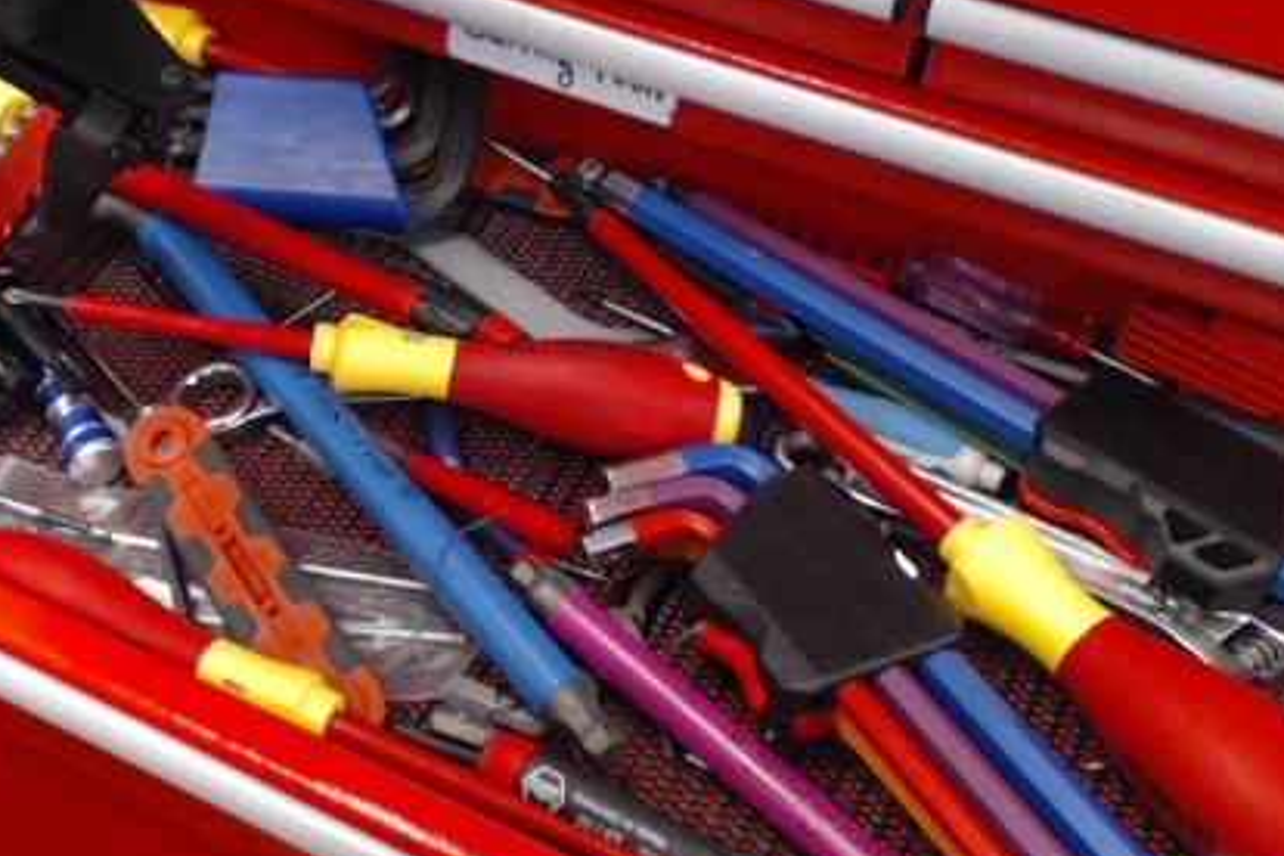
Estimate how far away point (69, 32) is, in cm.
42.8
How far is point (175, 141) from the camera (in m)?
0.44
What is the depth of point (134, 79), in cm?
42.6
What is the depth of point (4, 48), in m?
0.44
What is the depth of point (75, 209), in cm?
46.4
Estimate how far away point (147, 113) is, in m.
0.44
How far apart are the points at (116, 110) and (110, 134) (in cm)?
0.6
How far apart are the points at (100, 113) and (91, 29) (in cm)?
2.0
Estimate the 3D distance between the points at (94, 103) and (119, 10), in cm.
2.2
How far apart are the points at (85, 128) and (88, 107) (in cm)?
0.6
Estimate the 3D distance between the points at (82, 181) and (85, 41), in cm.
3.8
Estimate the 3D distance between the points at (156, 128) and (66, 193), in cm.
3.4
